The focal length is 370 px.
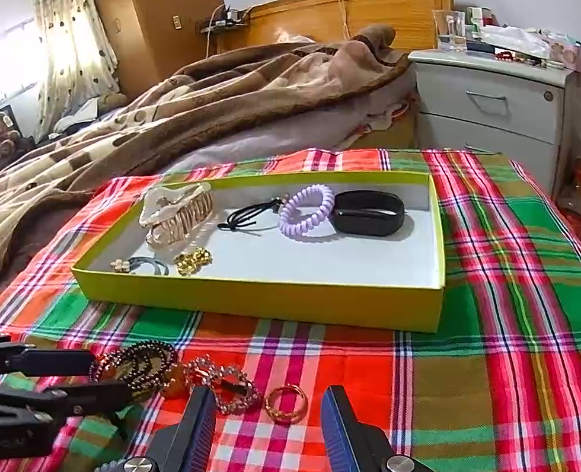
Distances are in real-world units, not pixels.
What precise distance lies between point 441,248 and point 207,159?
528 millimetres

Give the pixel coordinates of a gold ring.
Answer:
[286,403]

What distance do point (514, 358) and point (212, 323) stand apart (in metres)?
0.189

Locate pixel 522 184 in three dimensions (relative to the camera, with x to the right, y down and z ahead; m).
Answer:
(0.241, -0.065, 0.326)

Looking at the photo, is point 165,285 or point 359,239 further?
point 359,239

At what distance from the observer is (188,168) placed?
25.16 inches

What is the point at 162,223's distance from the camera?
0.296 m

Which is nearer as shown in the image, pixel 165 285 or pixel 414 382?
pixel 414 382

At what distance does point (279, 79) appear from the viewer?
111.2 cm

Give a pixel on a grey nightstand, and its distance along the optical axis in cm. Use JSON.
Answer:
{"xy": [493, 103], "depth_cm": 73.0}

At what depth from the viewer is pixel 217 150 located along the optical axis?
0.660m

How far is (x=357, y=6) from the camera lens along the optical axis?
124.9 centimetres

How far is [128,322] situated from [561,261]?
0.332 m

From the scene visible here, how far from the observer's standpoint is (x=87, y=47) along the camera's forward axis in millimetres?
2091

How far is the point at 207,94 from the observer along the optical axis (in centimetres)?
111.1

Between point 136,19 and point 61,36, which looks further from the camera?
point 61,36

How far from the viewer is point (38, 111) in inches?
77.24

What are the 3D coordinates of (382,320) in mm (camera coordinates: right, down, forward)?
(52, 46, 198)

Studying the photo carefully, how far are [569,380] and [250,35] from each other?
206.1cm

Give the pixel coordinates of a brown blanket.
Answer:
(150, 127)
